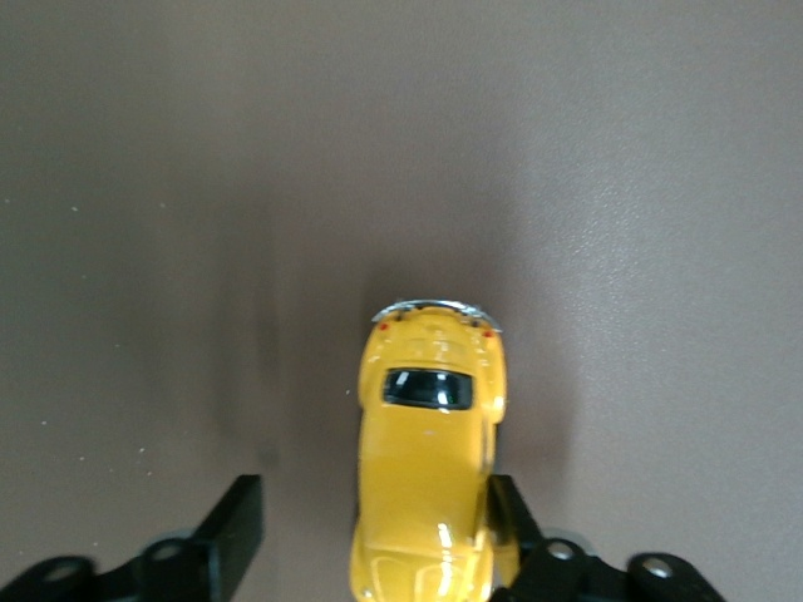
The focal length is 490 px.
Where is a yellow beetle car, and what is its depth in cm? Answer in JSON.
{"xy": [433, 381], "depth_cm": 13.5}
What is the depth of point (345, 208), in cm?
16.4
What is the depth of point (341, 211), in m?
0.165
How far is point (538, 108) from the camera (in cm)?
15.2
